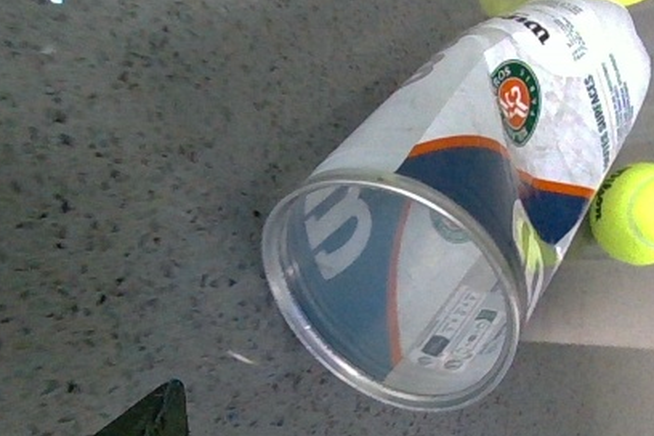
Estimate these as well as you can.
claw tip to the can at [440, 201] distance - 5.9 centimetres.
